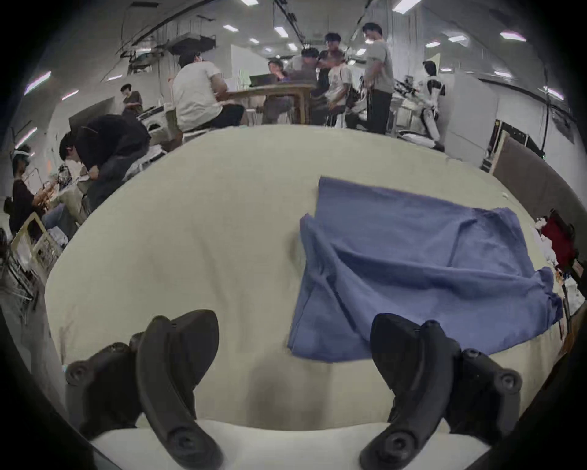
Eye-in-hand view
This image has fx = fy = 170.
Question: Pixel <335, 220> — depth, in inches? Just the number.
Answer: 9.6

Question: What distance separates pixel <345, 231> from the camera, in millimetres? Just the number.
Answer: 213

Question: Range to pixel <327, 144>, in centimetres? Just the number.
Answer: 53.6

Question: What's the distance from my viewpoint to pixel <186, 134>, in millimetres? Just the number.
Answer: 1115

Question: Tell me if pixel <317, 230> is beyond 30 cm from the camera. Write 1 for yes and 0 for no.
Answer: 0

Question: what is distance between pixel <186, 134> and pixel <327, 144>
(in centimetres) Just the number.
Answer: 128.8

